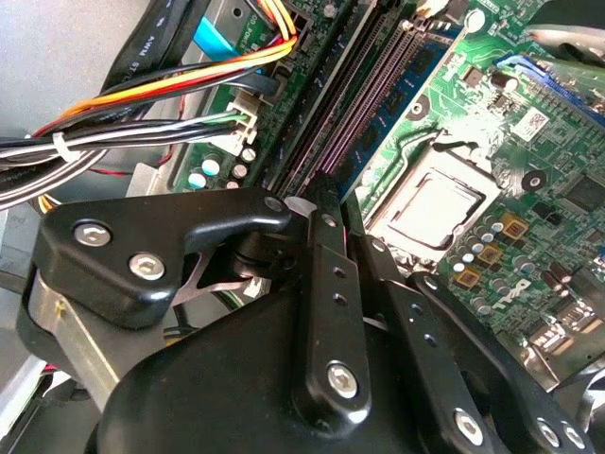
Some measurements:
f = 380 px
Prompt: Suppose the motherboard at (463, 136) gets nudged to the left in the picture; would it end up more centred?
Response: Yes.

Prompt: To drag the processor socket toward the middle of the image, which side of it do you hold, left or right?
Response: Left.

